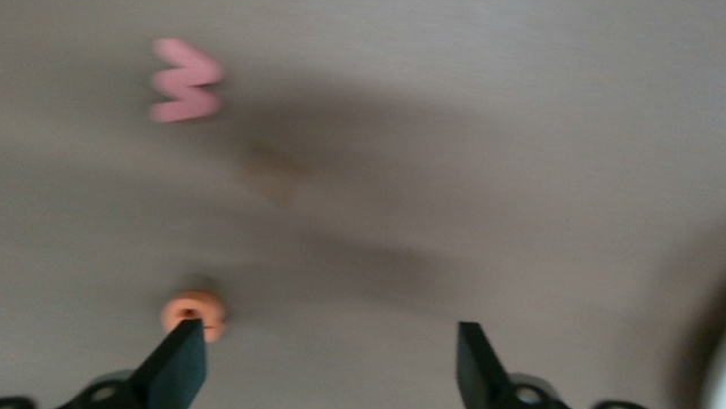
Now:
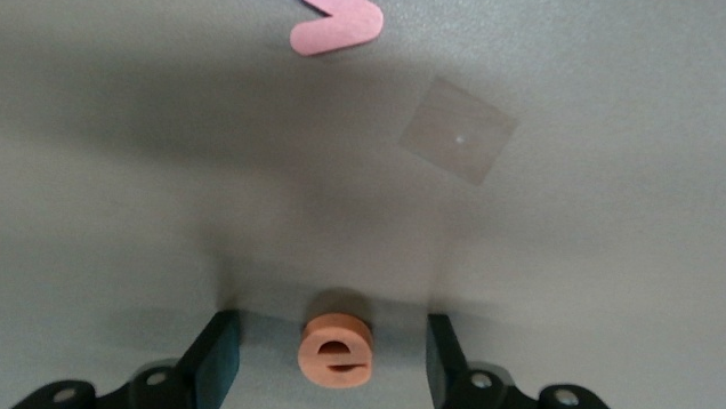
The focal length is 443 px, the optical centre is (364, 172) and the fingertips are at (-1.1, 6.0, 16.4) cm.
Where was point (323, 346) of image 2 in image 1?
[178, 311]
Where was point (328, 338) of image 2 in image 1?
[181, 306]
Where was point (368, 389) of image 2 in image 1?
[220, 345]
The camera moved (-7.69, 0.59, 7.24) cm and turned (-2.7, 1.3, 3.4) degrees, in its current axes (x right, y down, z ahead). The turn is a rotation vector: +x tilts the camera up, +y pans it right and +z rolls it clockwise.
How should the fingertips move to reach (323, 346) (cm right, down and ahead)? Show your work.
Match in image 1: (178, 311)
Lens distortion: small
With the camera's turn undone = (178, 311) rotated by (2.7, -1.3, -3.4) degrees = (177, 301)
Parallax in x = 177 - 323 = -146 px
Pixels from centre = 177 - 364 = -187 px
Depth = (focal length × move right - pixels from centre × move ahead) / parallax = (443 × (-7.69) - (-187) × 7.24) / (-146) = (-3406.67 - (-1353.88)) / (-146) = -2052.79 / (-146) = 14.1 cm
Right of the camera = (x - centre x) × depth / focal length = (323 - 364) × 14.1 / 443 = -1.3 cm
Down from the camera = (y - centre y) × depth / focal length = (346 - 172) × 14.1 / 443 = 5.5 cm
Offset = (right, down, depth) - fingertips = (-1.3, 5.5, 14.1) - (-1.1, 6.0, 16.4) = (-0.2, -0.5, -2.3) cm
Between the fingers? yes
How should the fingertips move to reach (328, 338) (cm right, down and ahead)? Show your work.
Match in image 1: (181, 306)
Lens distortion: small
With the camera's turn undone = (181, 306) rotated by (2.7, -1.3, -3.4) degrees = (179, 295)
Parallax in x = 179 - 328 = -149 px
Pixels from centre = 179 - 364 = -185 px
Depth = (focal length × move right - pixels from centre × move ahead) / parallax = (443 × (-7.69) - (-185) × 7.24) / (-149) = (-3406.67 - (-1339.4)) / (-149) = -2067.27 / (-149) = 13.9 cm
Right of the camera = (x - centre x) × depth / focal length = (328 - 364) × 13.9 / 443 = -1.1 cm
Down from the camera = (y - centre y) × depth / focal length = (338 - 172) × 13.9 / 443 = 5.2 cm
Offset = (right, down, depth) - fingertips = (-1.1, 5.2, 13.9) - (-1.1, 6.0, 16.4) = (0.0, -0.8, -2.5) cm
Between the fingers? maybe
